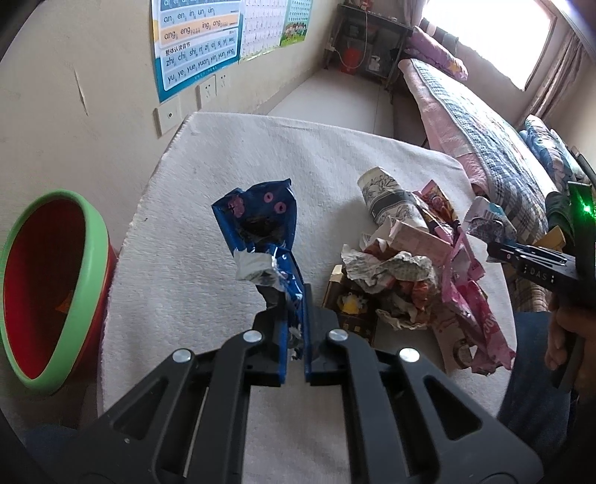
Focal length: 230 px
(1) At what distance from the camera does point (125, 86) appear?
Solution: 29.7 centimetres
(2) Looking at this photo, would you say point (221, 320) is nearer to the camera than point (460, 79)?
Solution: yes
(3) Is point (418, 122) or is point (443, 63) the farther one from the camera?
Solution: point (443, 63)
